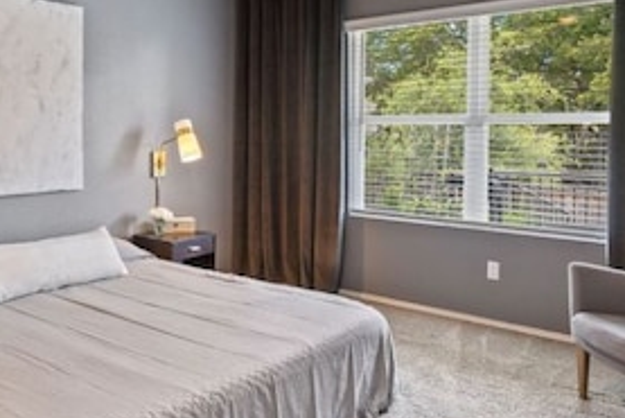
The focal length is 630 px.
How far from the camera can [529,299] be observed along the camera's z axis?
4306 mm

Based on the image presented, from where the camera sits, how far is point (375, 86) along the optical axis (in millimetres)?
4838

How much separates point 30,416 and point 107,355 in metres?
0.52

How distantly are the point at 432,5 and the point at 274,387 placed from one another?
10.0ft

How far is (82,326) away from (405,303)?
2.72 meters

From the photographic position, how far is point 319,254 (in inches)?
192

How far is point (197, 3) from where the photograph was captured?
4731mm

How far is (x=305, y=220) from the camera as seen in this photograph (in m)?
4.89

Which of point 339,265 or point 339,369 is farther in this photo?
point 339,265

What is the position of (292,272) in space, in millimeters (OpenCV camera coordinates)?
(-191, 478, 5024)

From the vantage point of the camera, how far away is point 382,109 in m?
4.82

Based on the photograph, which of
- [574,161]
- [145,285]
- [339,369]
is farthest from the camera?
[574,161]

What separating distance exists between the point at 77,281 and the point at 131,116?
1.49 metres

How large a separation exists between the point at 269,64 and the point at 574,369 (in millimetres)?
2908

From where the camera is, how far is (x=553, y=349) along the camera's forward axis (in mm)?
4051

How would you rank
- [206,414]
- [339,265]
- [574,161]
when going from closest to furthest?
[206,414] → [574,161] → [339,265]

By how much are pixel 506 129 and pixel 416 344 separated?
151 cm

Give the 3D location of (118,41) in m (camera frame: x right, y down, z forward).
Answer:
(-1.33, -1.14, 4.09)

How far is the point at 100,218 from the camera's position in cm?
409

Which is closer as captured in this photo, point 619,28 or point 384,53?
point 619,28

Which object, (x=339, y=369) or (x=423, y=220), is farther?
(x=423, y=220)

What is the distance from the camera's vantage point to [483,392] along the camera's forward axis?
3.37 metres

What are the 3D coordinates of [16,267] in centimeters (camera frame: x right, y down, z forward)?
(-145, 29, 294)
